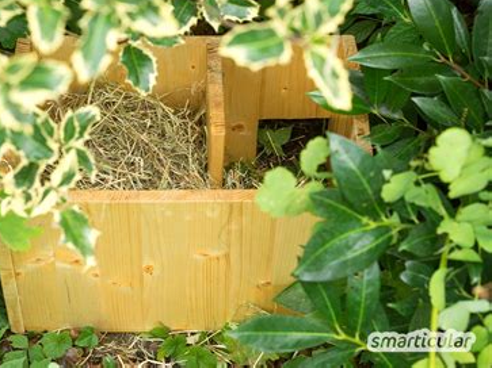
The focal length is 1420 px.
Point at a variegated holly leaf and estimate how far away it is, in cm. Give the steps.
Location: (328, 73)
Edges: (313, 43), (347, 110)
Apparent span = sqrt((347 - 313)^2 + (110 - 43)^2) = 75 px
True span: about 7.0 cm
Distance from the camera = focal length * true span / apparent span = 1420 * 7.0 / 75 = 132.5 cm
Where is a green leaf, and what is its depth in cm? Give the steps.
Location: (282, 333)
Edges: (229, 333), (334, 333)
Apparent span = 334 - 229 = 105 px
True span: about 11.2 cm
Distance from the camera = focal length * true span / apparent span = 1420 * 11.2 / 105 = 151.5 cm
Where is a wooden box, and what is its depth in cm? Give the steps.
Location: (175, 226)
Edges: (21, 332), (346, 37)
Apparent span = sqrt((346 - 21)^2 + (332 - 37)^2) = 439 px
True span: about 55.7 cm
Distance from the camera = focal length * true span / apparent span = 1420 * 55.7 / 439 = 180.2 cm
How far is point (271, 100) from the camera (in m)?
1.90
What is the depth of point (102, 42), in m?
1.31
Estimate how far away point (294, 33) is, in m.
1.39
